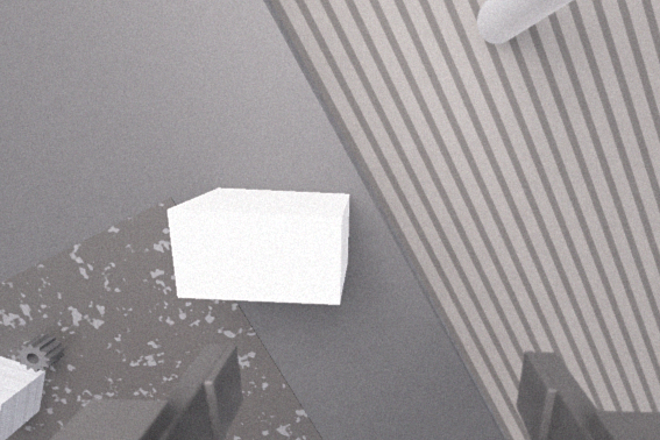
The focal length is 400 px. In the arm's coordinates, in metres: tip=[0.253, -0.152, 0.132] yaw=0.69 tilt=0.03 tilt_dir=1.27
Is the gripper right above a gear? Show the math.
Gear: pixel (40, 353)
Spot straight below the gripper: (376, 227)
Error right in the image: about -0.258 m
Error up in the image: about -0.098 m
Image right, in the arm's axes = (cos(yaw), sin(yaw)) = (cos(0.69), sin(0.69)) = (0.771, 0.637)
Image up, in the arm's axes = (-sin(yaw), cos(yaw)) = (-0.637, 0.771)
Move = error right * image right + error up * image up = -0.258 * (0.771, 0.637) + (-0.098) * (-0.637, 0.771) = (-0.136, -0.240) m
New position = tip + move = (0.253, -0.152) + (-0.136, -0.240) = (0.117, -0.392) m
Distance to move = sqrt((-0.136)^2 + (-0.240)^2) = 0.276 m
Lined up (within 0.02 m)? 0.276 >= 0.02, so no
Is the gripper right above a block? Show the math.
Block: pixel (261, 246)
Spot straight below the gripper: (376, 227)
Error right in the image: about -0.063 m
Error up in the image: about 0.008 m, ignoring height (the point only appears below the landing spot because of the viewpoint)
Image right, in the arm's axes = (cos(yaw), sin(yaw)) = (cos(0.69), sin(0.69)) = (0.771, 0.637)
Image up, in the arm's axes = (-sin(yaw), cos(yaw)) = (-0.637, 0.771)
Move = error right * image right + error up * image up = -0.063 * (0.771, 0.637) + 0.008 * (-0.637, 0.771) = (-0.054, -0.034) m
New position = tip + move = (0.253, -0.152) + (-0.054, -0.034) = (0.199, -0.186) m
Distance to move = sqrt((-0.054)^2 + (-0.034)^2) = 0.064 m
Lined up (within 0.02 m)? 0.064 >= 0.02, so no
